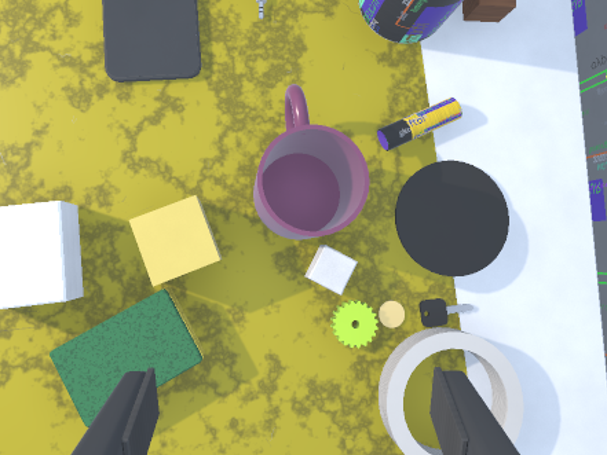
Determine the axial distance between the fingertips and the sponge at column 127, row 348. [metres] Around 0.20 metres to go.
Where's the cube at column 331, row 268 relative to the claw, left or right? Right, I think.
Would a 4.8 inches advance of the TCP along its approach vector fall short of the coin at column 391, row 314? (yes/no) Yes
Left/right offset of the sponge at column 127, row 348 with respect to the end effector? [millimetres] Maybe 110 millimetres left.
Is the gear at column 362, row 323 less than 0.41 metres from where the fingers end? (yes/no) Yes
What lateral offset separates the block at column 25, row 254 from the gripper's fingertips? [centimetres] About 17 centimetres left, I think.
